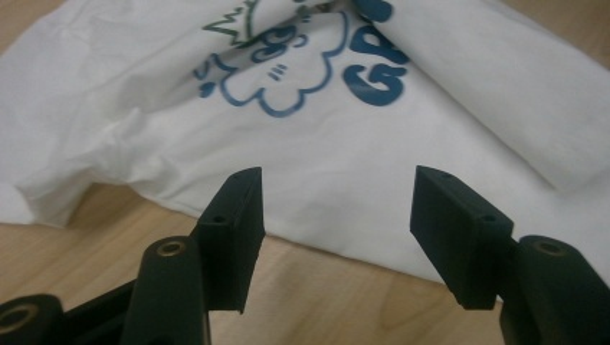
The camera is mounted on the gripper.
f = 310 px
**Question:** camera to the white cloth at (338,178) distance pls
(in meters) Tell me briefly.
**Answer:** Along the camera's viewing axis, the white cloth at (338,178) is 0.162 m out.

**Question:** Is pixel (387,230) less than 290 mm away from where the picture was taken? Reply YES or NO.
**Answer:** YES

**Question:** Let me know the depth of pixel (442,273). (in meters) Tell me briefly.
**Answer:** Pixel (442,273) sits 0.084 m from the camera.

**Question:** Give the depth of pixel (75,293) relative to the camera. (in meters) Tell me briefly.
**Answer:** In camera coordinates, pixel (75,293) has a depth of 0.142 m.

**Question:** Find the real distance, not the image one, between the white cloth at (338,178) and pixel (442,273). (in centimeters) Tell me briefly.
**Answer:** The vector from the white cloth at (338,178) to pixel (442,273) has a length of 8.4 cm.

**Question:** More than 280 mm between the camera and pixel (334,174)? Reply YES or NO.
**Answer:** NO

